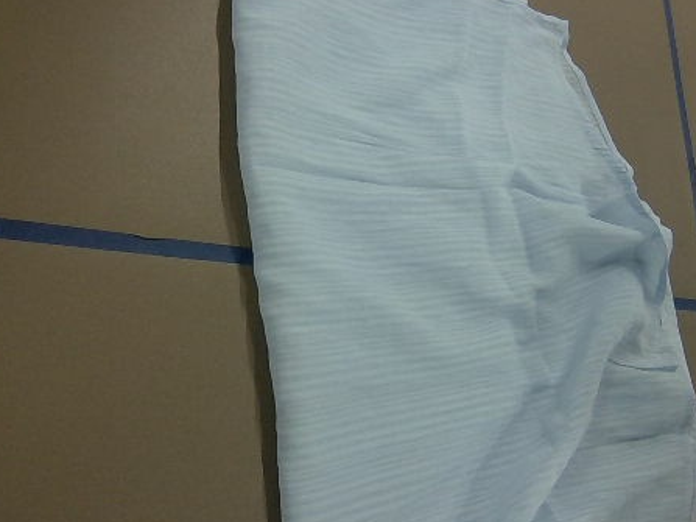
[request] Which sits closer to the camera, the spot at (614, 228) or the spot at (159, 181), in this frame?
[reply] the spot at (159, 181)
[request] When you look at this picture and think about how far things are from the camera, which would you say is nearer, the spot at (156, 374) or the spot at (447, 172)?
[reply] Pretty sure it's the spot at (156, 374).
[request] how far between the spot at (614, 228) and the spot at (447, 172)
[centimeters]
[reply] About 15.6 cm, straight-line.
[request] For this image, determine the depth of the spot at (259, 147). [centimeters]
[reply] I'd estimate 41.2 cm.
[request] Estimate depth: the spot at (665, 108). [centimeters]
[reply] Close to 65.4 cm.
